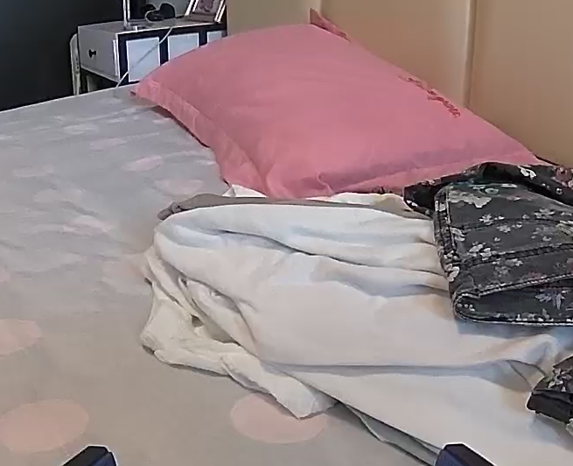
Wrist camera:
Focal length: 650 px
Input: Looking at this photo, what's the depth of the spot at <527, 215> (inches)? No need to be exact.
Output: approximately 17 inches
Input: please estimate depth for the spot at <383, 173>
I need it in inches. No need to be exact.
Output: approximately 32 inches
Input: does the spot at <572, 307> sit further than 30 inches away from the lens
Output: nope
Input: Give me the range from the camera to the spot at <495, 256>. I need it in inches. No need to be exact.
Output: approximately 17 inches
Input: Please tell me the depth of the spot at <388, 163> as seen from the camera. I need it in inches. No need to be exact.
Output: approximately 32 inches
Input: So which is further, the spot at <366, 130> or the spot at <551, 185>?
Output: the spot at <366, 130>
